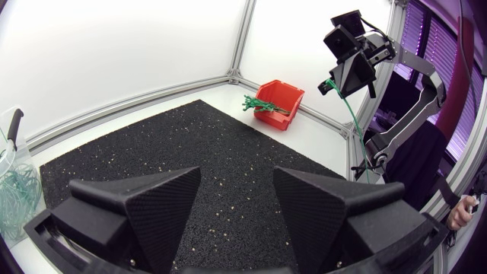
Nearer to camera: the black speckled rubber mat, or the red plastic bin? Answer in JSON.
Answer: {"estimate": "black speckled rubber mat"}
